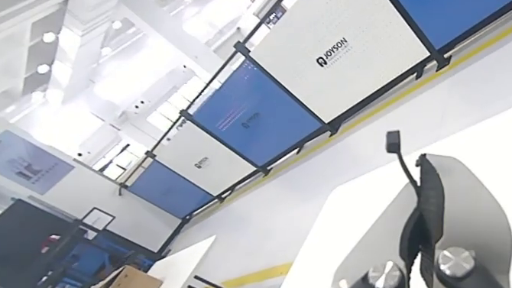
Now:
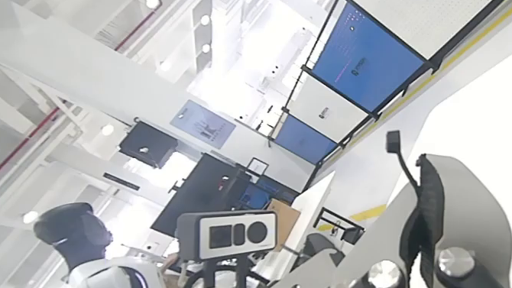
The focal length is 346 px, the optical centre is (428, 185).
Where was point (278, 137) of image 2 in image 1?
[134, 185]
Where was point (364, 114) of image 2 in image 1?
[252, 168]
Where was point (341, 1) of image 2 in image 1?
[239, 55]
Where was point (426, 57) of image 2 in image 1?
[324, 121]
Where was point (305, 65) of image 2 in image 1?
[185, 110]
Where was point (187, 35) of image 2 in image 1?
[17, 50]
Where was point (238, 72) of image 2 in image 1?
[88, 103]
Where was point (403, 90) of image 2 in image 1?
[298, 148]
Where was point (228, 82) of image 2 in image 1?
[68, 112]
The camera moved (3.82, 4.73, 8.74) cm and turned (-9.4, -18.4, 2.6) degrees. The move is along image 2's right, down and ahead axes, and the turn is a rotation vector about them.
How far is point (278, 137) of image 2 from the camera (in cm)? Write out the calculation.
In image 1: (134, 185)
Lens distortion: too large to triangulate
Estimated depth ≈ 509.5 cm
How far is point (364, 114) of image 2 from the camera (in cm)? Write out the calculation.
In image 1: (252, 168)
Lens distortion: small
Corrected for the turn = (252, 168) rotated by (9.4, 18.4, -2.6) degrees = (372, 119)
Shift in x = 372 - 364 = 8 px, too small to triangulate
Estimated depth ≈ 405.6 cm
